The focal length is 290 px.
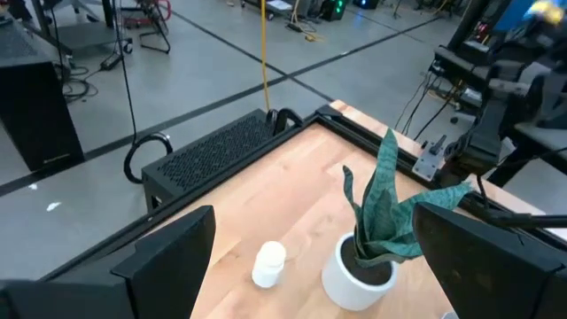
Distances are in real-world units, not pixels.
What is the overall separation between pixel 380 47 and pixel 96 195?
4.087m

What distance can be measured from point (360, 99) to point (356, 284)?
2.675 meters

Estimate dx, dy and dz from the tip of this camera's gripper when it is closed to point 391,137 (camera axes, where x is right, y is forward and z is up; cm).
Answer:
(13.0, 27.1, 5.2)

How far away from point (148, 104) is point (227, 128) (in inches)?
49.04

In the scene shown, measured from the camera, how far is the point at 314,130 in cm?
77.0

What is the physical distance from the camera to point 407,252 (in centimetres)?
31.3

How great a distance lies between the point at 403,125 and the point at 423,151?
2.043m

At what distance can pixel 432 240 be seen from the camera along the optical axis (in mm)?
94

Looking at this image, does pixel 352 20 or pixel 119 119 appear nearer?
pixel 119 119

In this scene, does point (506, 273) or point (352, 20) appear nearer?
point (506, 273)

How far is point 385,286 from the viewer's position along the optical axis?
395 mm

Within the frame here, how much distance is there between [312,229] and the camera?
534 millimetres

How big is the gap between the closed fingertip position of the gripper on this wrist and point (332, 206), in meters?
0.489

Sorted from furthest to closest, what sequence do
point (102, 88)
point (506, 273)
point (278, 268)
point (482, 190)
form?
point (102, 88) > point (482, 190) > point (278, 268) > point (506, 273)

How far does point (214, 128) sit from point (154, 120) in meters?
0.405

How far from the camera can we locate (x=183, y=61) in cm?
263.9

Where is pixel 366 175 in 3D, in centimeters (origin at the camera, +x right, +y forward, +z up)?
(19.2, 68.7, -3.0)

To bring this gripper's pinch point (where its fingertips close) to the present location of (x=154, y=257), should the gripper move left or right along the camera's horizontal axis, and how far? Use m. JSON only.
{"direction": "left", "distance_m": 0.041}

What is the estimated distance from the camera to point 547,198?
89.15 inches

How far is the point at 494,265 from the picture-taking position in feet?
0.229

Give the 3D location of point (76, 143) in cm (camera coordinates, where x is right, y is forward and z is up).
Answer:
(-111.3, 150.9, 10.2)

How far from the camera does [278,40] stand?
11.695ft

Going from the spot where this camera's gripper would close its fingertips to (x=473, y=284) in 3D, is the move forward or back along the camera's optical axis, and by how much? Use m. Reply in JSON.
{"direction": "back", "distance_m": 0.032}

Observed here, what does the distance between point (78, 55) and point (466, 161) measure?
2.875 meters

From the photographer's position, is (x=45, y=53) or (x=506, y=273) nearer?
(x=506, y=273)

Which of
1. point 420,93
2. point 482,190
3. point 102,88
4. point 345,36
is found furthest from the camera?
point 345,36

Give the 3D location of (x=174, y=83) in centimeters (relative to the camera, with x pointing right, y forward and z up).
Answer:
(-90.9, 233.9, 64.4)
